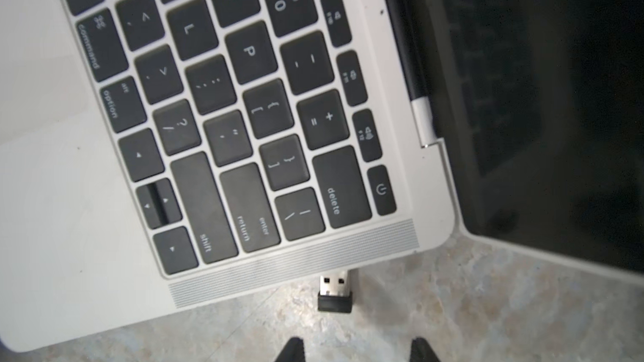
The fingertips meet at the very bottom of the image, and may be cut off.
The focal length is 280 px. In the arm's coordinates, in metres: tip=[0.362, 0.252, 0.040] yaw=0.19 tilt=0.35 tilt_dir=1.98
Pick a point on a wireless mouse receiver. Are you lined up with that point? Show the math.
Wireless mouse receiver: pixel (336, 292)
Where the gripper would land: (367, 308)
Offset right in the image ~ -0.013 m
Offset up in the image ~ 0.008 m
Image right, in the arm's axes = (cos(yaw), sin(yaw)) = (cos(0.19), sin(0.19)) = (0.982, 0.189)
Image up, in the arm's axes = (-sin(yaw), cos(yaw)) = (-0.189, 0.982)
Move = offset right * image right + offset up * image up = -0.013 * (0.982, 0.189) + 0.008 * (-0.189, 0.982) = (-0.014, 0.005) m
Goal = tip + move = (0.362, 0.252) + (-0.014, 0.005) = (0.348, 0.257) m
Length of the move = sqrt((-0.014)**2 + 0.005**2) = 0.015 m
Lined up (within 0.02 m)? 0.015 < 0.02, so yes
